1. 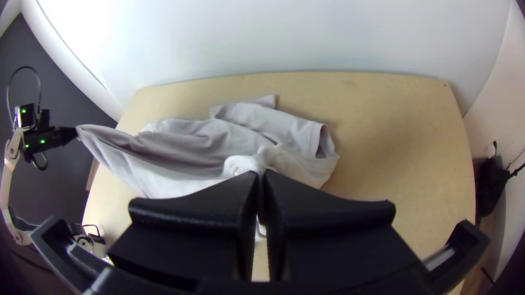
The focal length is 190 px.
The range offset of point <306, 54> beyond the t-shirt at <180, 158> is 128mm.
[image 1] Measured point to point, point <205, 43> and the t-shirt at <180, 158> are 345mm apart.
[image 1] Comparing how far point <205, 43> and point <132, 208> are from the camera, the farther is point <205, 43>.
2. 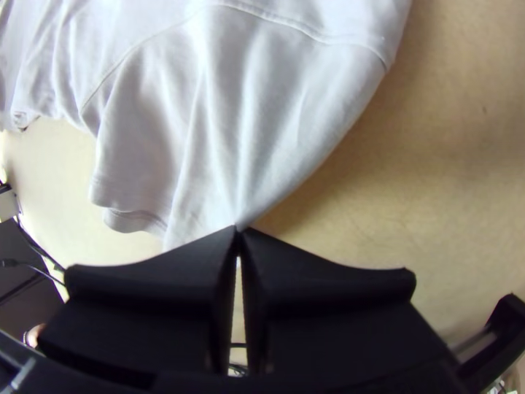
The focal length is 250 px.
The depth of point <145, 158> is 140mm.
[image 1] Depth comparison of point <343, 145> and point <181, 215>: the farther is point <343, 145>.
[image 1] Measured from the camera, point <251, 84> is 508mm away.
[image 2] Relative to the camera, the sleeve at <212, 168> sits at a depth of 132mm.
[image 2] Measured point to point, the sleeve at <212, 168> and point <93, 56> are 122mm apart.
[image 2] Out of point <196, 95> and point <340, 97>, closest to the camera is point <340, 97>.
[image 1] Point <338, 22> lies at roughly 359mm from the camera.
